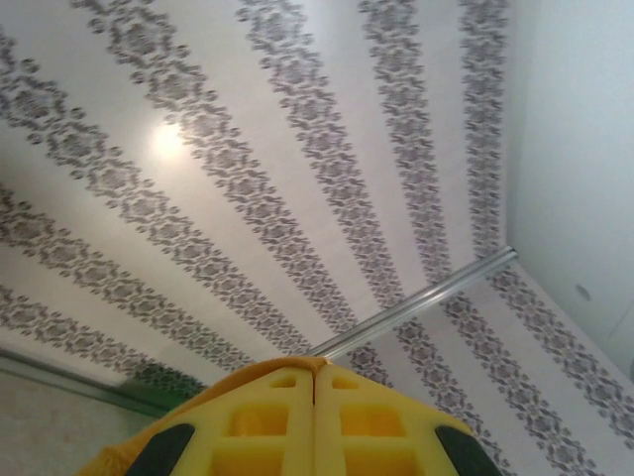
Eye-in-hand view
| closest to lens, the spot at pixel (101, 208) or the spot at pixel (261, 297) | spot at pixel (101, 208) |
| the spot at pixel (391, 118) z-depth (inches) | 23 |
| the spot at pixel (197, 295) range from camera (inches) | 28 |
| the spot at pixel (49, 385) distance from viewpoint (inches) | 26 |
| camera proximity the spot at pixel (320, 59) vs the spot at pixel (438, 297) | spot at pixel (320, 59) |
